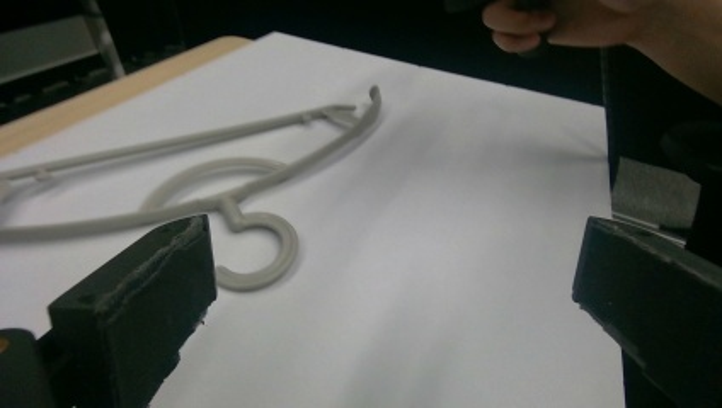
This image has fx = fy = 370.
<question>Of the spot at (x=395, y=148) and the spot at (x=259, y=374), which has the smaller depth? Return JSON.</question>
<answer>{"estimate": "spot at (x=259, y=374)"}</answer>
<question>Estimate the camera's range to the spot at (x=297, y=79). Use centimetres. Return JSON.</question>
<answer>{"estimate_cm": 48.1}</answer>
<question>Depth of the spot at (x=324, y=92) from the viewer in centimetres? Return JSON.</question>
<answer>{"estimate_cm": 45.9}</answer>
